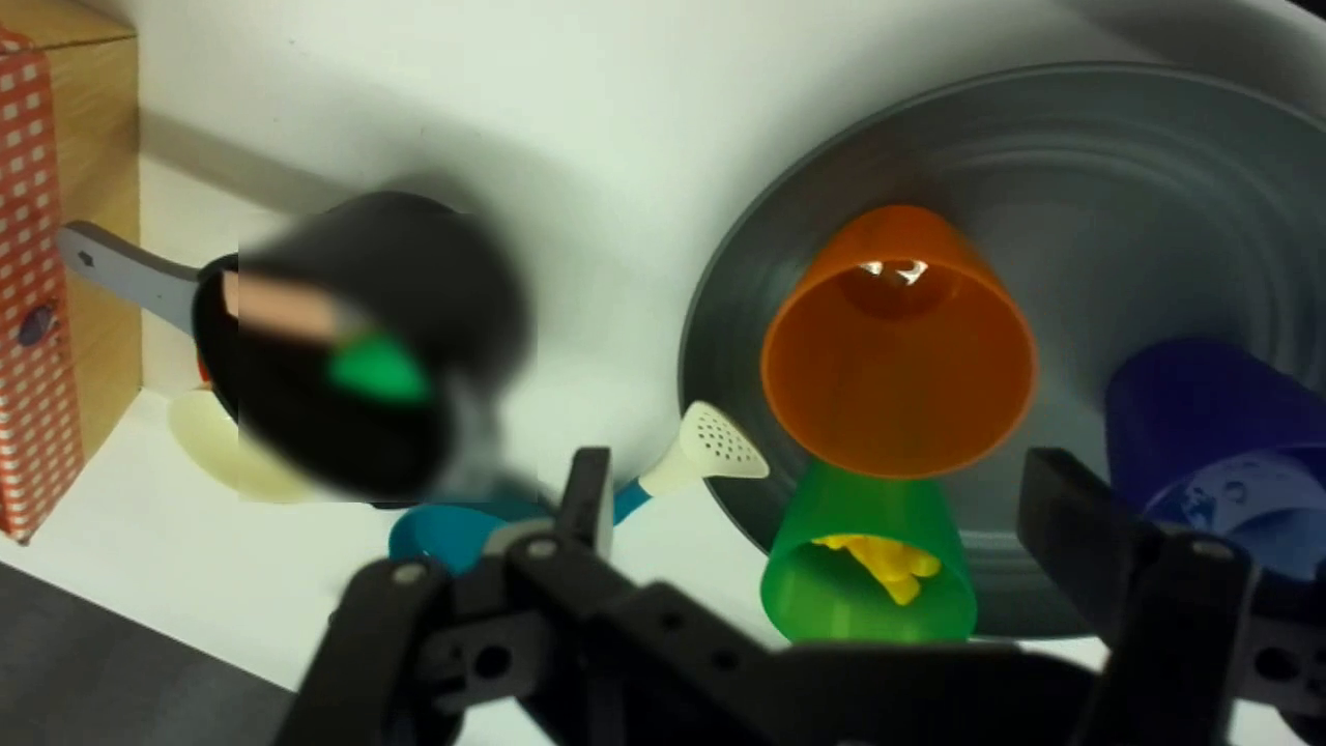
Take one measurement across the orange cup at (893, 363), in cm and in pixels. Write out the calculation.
Real size ≈ 8.2 cm
Edges: (807, 449), (989, 268)
Apparent size = √((989 − 807)² + (449 − 268)²) = 257 px
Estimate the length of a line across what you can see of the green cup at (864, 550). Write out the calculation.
Real size ≈ 7.0 cm
Edges: (771, 550), (963, 552)
Apparent size = √((963 − 771)² + (552 − 550)²) = 192 px
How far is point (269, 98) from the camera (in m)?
0.320
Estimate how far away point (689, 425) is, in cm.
31.9
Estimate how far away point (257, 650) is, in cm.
58.1
